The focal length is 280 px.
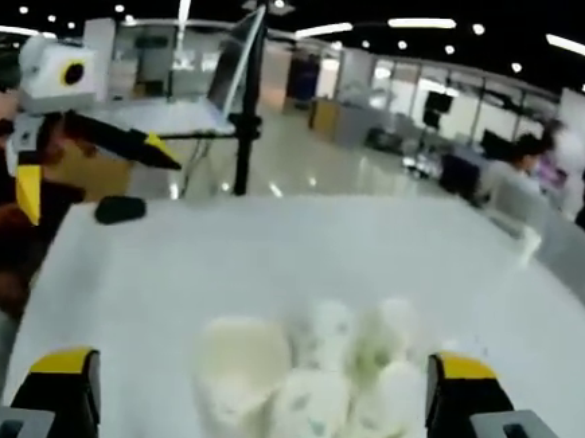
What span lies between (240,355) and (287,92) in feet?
19.42

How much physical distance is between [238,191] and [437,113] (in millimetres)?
4214

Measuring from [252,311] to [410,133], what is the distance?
5.35m

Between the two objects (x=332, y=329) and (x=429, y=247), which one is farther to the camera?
(x=429, y=247)

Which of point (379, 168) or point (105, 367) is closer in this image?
point (105, 367)

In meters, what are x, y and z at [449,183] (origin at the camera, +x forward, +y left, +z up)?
(3.857, -2.406, 0.554)

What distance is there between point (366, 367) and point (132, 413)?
0.22 meters

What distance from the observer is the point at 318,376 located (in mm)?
190

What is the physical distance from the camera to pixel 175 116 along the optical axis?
1.916 feet

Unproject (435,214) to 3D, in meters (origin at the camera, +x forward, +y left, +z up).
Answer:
(0.772, -0.424, 0.017)

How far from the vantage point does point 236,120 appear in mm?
654

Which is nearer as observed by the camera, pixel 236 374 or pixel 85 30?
pixel 236 374

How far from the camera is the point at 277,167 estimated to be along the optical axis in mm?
3387

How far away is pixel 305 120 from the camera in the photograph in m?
5.44

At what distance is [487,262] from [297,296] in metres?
0.51

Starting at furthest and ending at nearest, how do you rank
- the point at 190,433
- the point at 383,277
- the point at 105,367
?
the point at 383,277 → the point at 105,367 → the point at 190,433

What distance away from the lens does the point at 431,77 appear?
15.386 feet

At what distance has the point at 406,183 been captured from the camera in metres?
3.87

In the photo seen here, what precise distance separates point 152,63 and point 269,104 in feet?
8.53

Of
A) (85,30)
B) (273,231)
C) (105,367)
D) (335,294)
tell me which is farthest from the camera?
(85,30)

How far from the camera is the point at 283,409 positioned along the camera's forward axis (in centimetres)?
17.1

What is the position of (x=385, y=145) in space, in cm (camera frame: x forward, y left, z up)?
(502.3, -174.9, 136.4)

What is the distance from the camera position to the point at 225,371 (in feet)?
0.59
